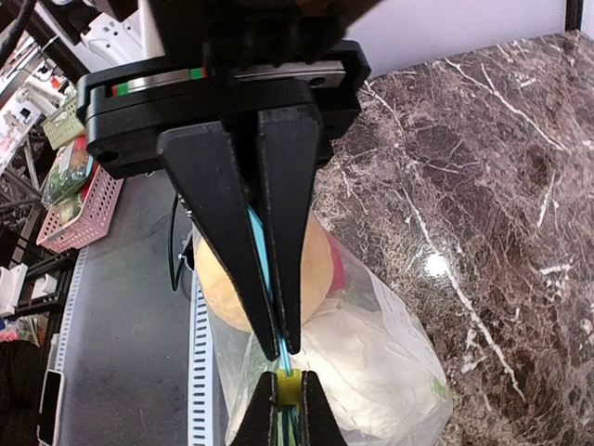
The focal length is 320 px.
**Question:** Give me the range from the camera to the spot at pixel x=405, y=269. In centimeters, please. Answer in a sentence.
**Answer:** The spot at pixel x=405, y=269 lies at roughly 32.6 centimeters from the camera.

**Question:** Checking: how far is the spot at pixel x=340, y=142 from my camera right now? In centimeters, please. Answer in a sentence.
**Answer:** Looking through the camera, the spot at pixel x=340, y=142 is about 46.7 centimeters away.

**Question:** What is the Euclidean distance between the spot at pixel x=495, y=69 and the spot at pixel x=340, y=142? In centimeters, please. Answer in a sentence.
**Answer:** The distance from the spot at pixel x=495, y=69 to the spot at pixel x=340, y=142 is 31.1 centimeters.

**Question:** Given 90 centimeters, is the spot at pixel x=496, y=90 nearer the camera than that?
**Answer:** yes

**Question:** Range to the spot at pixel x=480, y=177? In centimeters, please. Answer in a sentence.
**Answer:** From the viewpoint of this photo, the spot at pixel x=480, y=177 is 34.1 centimeters away.

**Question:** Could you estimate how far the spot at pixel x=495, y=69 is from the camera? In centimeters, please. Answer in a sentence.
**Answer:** From the lens, the spot at pixel x=495, y=69 is about 41.8 centimeters away.

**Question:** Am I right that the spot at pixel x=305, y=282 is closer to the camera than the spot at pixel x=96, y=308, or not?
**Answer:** yes

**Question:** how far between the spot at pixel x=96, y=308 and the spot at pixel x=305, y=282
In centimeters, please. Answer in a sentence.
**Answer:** From the spot at pixel x=96, y=308 to the spot at pixel x=305, y=282 it is 51.5 centimeters.

